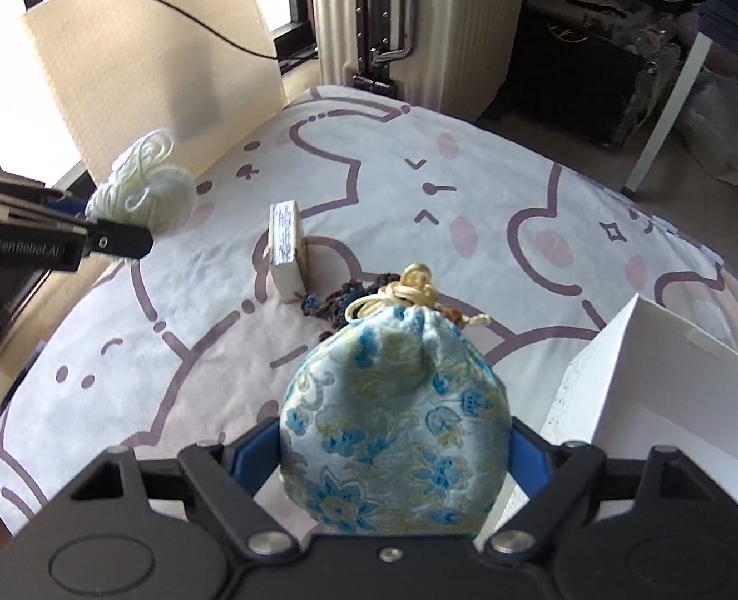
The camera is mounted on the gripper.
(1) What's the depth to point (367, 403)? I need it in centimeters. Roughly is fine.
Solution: approx. 12 cm
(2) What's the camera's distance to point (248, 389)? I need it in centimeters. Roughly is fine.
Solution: approx. 32 cm
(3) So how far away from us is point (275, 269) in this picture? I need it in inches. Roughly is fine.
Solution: approx. 13 in
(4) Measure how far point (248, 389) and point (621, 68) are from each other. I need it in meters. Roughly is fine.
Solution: approx. 0.83 m
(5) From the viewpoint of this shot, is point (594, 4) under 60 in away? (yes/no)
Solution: yes
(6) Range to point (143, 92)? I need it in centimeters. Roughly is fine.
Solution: approx. 39 cm
